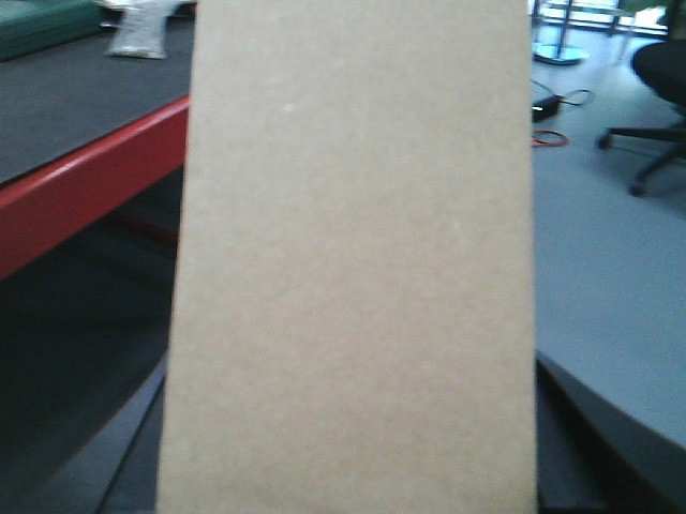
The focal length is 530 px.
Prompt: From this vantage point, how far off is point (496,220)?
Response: 8.2 centimeters

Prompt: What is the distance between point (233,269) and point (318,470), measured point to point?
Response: 3.2 centimeters

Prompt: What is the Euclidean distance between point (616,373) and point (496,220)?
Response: 151.7 centimeters

